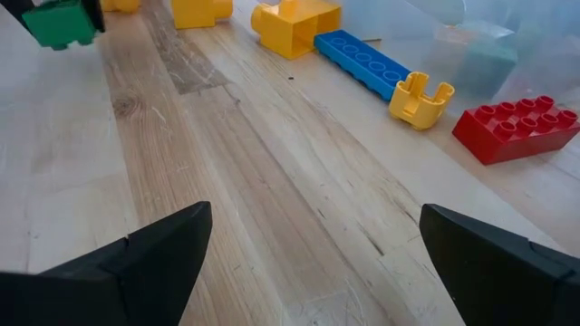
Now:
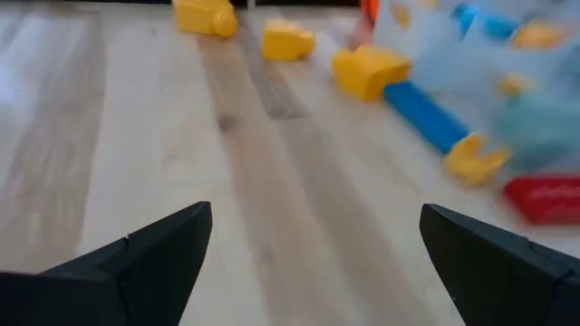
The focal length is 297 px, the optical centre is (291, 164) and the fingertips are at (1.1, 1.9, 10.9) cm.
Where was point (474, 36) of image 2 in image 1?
out of view
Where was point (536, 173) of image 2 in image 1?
[488, 103]
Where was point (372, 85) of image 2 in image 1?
[299, 37]
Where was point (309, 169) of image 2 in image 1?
[227, 143]
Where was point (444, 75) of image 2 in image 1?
[377, 17]
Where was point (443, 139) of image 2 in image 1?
[383, 85]
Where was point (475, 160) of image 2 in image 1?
[419, 101]
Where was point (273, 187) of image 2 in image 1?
[180, 172]
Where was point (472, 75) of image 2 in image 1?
[407, 12]
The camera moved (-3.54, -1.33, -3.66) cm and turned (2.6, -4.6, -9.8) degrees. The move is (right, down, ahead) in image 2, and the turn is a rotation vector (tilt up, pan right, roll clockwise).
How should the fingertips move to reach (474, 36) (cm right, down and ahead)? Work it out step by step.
Same point in image 1: out of view, so can't triangulate
Depth: about 26.2 cm
Right of the camera: about 16.4 cm
Down from the camera: about -11.5 cm
Offset = (right, down, depth) - fingertips = (16.4, -11.5, 26.2) - (1.1, 1.9, 10.9) = (15.3, -13.4, 15.3) cm
Between the fingers? no
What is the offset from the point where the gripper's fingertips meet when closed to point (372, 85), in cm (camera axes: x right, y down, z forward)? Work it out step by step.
Same point in image 1: (299, 37)
Lens distortion: small
Without the rotation = (299, 37) rotated by (-2.6, 4.6, 9.8) degrees = (343, 57)
Shift in x = 343 - 372 = -29 px
Pixels from centre = 343 - 291 = 52 px
Depth = (focal length * move right - pixels from centre * move ahead) / shift = (297 * (-3.54) - 52 * (-3.66)) / (-29) = (-1051.38 - (-190.32)) / (-29) = -861.06 / (-29) = 29.7 cm
Right of the camera = (x - centre x) * depth / focal length = (372 - 291) * 29.7 / 297 = 8.1 cm
Down from the camera = (y - centre y) * depth / focal length = (85 - 164) * 29.7 / 297 = -7.9 cm
Offset = (right, down, depth) - fingertips = (8.1, -7.9, 29.7) - (1.1, 1.9, 10.9) = (7.0, -9.8, 18.8) cm
Between the fingers? no
